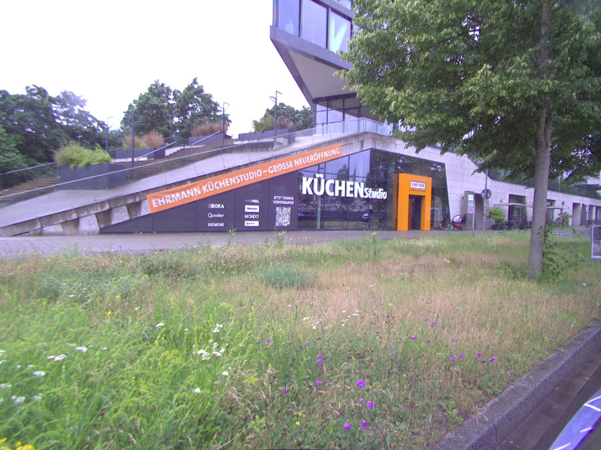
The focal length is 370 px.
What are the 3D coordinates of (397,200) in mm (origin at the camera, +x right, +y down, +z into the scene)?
(7026, -1739, 27023)

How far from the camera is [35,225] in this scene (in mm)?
13661

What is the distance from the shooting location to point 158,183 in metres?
16.7

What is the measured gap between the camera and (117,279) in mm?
4662

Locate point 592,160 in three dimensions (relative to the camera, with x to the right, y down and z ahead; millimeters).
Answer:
(12933, -2766, 16643)

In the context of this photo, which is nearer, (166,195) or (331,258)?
(331,258)

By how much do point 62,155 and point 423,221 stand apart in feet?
79.0

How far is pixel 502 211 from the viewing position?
36.4 m

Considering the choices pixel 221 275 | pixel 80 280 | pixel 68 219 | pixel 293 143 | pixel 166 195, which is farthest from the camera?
pixel 293 143

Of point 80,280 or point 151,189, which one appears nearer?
point 80,280

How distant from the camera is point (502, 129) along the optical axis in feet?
25.7

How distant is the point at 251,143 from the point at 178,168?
4984 mm

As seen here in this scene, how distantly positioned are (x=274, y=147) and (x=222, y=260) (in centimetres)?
1551

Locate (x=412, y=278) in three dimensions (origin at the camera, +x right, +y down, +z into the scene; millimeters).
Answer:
(2041, 947, 6823)

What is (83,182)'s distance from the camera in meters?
14.9

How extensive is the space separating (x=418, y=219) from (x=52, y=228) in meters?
24.1

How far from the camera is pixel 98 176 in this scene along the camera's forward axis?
15.2 m

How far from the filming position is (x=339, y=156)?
22.8m

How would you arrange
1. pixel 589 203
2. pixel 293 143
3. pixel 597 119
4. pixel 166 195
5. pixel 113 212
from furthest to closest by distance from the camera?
pixel 589 203 > pixel 293 143 > pixel 166 195 > pixel 113 212 > pixel 597 119

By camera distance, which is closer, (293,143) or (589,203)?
(293,143)

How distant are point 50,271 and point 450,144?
8082mm

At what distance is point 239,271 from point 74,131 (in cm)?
4154

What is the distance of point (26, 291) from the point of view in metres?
4.60
